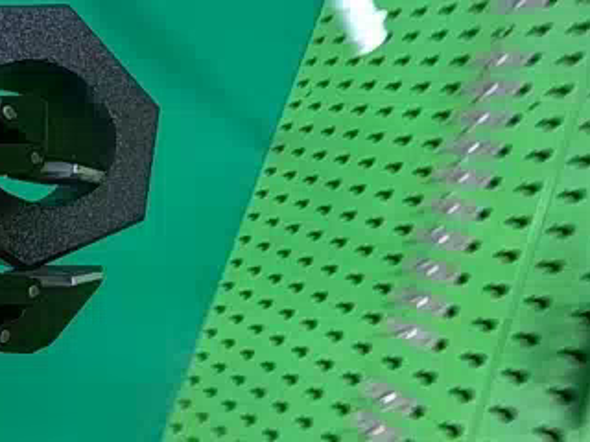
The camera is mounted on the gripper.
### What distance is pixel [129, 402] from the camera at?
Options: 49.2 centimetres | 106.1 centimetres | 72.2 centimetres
72.2 centimetres

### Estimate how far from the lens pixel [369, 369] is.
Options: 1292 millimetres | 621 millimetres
621 millimetres

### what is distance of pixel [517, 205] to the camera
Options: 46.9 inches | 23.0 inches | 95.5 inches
23.0 inches

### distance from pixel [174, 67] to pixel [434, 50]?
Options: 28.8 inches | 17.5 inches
17.5 inches

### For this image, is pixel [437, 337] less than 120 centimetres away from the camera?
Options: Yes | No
Yes

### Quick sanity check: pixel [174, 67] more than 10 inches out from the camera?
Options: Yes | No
Yes

